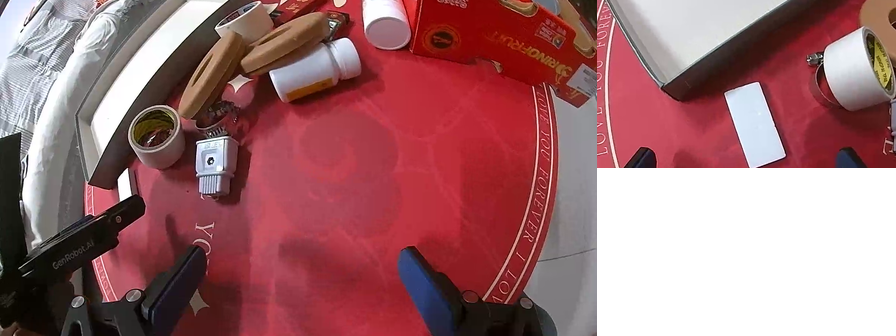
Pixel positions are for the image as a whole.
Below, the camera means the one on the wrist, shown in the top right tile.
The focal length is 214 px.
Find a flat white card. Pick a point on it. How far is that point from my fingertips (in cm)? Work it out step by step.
Where the fingertips would meet: pixel (744, 143), depth: about 13.1 cm
Flat white card: pixel (754, 125), depth: about 12.7 cm
Forward = object depth - fingertip depth = 12.7 - 13.1 = -0.4 cm
Right of the fingertips: about 0.6 cm
Down from the fingertips: about -1.3 cm
Straight-line distance = sqrt(forward^2 + right^2 + down^2) = sqrt((-0.4)^2 + 0.6^2 + (-1.3)^2) = 1.5 cm
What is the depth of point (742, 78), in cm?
14.4
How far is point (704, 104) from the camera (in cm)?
13.9
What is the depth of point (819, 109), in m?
0.141
